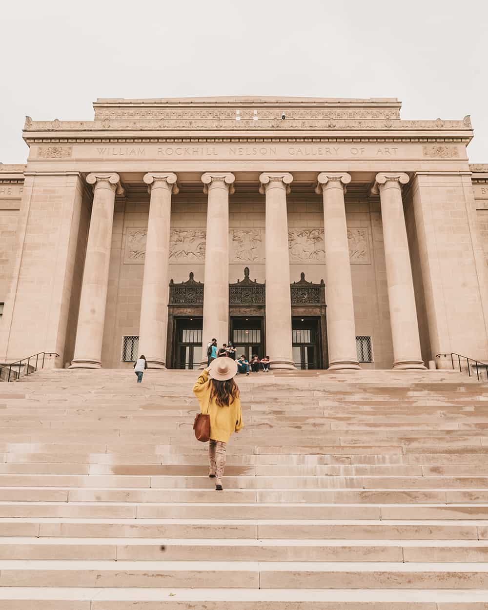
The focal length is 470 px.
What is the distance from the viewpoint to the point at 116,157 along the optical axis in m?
27.3

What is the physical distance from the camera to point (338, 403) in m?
15.4

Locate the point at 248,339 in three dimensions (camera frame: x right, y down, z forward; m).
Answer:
(0.29, 2.15, 29.02)

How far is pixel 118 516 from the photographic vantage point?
7.46 metres

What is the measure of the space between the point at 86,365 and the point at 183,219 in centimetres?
1181

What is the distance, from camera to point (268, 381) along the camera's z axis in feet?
63.1

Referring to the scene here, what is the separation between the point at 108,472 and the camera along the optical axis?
370 inches

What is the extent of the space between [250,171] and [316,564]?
23.7 metres

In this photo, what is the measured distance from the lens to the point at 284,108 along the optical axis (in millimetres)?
33312

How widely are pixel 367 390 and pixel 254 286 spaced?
12.9 meters

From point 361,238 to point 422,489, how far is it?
77.0ft

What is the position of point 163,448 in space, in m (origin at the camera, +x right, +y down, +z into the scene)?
(-1.79, 3.18, 10.47)

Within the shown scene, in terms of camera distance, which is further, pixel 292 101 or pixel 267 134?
pixel 292 101

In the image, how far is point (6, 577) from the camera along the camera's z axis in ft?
18.3

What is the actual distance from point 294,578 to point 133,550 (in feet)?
7.05

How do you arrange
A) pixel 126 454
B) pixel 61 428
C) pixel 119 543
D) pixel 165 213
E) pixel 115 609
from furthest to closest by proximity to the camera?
pixel 165 213 > pixel 61 428 > pixel 126 454 > pixel 119 543 > pixel 115 609

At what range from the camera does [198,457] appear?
9906mm

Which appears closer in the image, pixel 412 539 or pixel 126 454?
pixel 412 539

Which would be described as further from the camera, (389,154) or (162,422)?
(389,154)

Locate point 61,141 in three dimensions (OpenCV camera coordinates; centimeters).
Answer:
(-1063, -949, 2742)

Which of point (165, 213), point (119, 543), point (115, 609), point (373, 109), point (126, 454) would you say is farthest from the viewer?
point (373, 109)

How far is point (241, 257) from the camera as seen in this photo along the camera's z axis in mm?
29719

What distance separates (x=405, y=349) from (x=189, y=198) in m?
16.4
